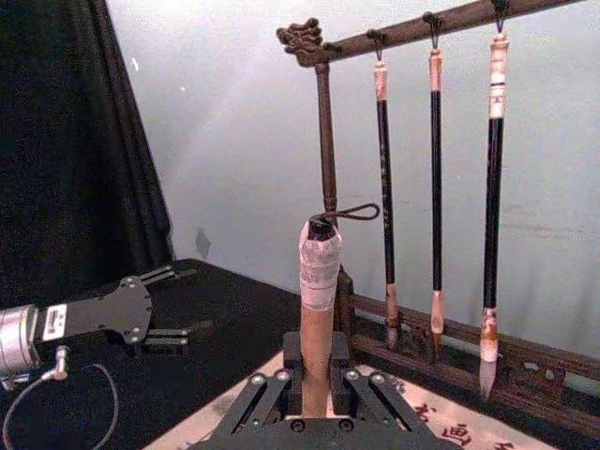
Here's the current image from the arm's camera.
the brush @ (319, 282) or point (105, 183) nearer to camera brush @ (319, 282)
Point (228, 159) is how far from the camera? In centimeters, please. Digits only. 67.7
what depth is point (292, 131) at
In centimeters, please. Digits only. 54.3
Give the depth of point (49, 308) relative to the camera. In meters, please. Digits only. 0.353
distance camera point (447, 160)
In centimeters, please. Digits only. 39.4
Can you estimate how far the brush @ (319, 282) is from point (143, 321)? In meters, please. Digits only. 0.275
